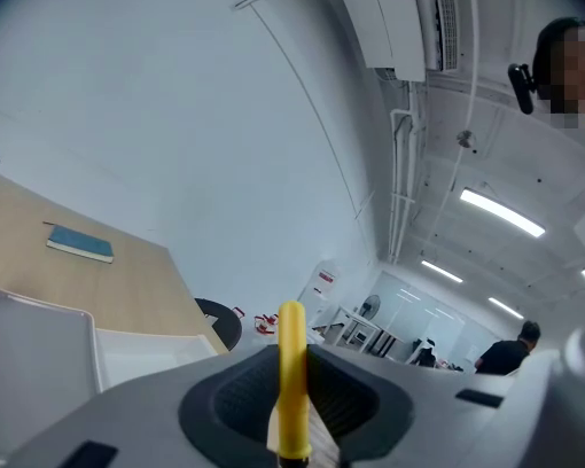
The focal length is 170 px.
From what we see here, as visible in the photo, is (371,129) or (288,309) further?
(371,129)

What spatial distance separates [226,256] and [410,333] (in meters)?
5.51

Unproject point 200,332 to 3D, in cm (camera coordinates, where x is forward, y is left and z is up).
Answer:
(38.8, 25.4, -26.1)

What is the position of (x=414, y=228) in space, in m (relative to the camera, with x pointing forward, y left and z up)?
(4.519, -3.579, 0.239)

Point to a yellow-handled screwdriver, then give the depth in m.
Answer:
(290, 390), 0.077 m

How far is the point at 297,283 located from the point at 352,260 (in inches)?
64.87

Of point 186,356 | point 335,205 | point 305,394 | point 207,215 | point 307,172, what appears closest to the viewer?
point 305,394

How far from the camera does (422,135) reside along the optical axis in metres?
1.80

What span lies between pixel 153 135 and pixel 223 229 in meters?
0.65

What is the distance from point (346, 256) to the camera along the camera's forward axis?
289.5cm

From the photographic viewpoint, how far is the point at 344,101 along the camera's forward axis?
1.52 m

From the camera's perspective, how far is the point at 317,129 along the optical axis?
1379 mm

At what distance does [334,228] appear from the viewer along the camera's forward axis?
220.9 cm

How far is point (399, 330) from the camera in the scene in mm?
4102

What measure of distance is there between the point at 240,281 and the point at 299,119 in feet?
4.38

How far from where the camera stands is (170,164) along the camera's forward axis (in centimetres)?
71.6

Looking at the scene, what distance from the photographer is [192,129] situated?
73.4 cm

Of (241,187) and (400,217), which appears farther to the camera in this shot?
(400,217)
